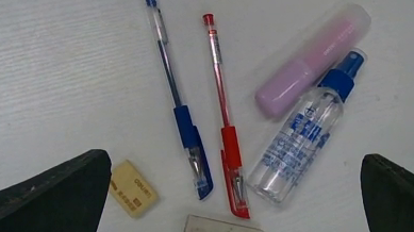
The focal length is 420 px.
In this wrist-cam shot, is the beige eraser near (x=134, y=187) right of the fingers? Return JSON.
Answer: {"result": false}
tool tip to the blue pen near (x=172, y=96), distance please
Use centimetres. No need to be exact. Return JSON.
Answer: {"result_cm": 15}
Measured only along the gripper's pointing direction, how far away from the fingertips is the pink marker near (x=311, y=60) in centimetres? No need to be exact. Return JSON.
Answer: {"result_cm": 14}
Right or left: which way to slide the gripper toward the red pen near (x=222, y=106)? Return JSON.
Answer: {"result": "left"}
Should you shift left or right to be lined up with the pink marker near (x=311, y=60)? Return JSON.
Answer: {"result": "right"}
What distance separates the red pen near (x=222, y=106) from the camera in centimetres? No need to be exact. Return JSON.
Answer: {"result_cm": 29}
